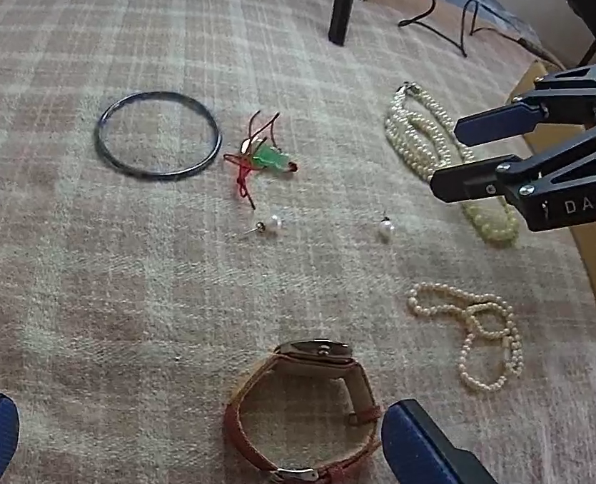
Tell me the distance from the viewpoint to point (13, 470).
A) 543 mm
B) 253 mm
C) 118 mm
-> C
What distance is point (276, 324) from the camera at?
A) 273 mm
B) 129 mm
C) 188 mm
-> C
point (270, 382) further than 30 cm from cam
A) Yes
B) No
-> B
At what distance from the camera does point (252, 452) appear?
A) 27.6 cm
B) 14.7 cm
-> B
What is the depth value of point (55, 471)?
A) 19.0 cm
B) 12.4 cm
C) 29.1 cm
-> B
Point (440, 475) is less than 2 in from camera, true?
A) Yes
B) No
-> B
